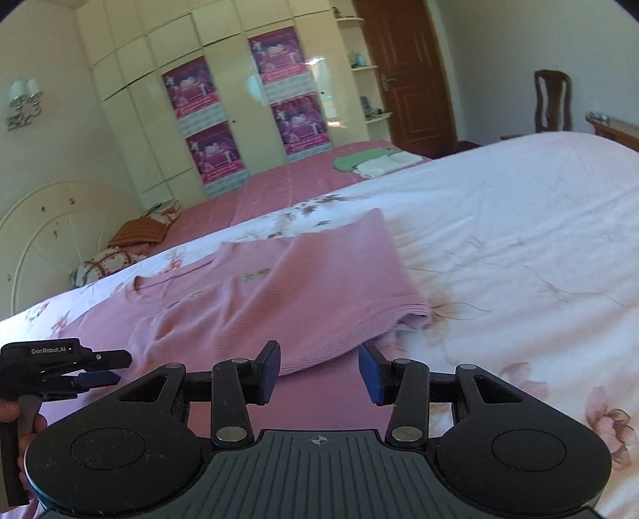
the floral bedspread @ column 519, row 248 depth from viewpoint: 24cm
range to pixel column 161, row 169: 209cm
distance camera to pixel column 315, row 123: 216cm
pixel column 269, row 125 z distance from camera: 211cm
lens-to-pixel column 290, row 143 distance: 221cm
